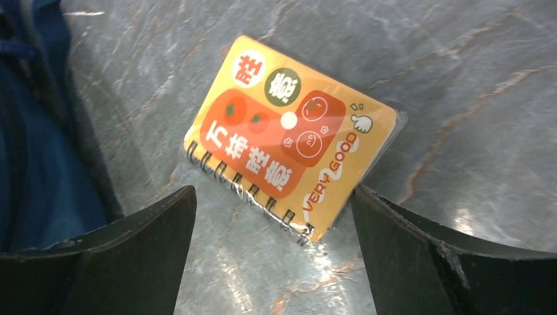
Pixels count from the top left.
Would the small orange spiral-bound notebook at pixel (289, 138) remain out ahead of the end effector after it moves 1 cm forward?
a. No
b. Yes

b

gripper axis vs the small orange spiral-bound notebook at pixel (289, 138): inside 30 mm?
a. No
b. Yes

b

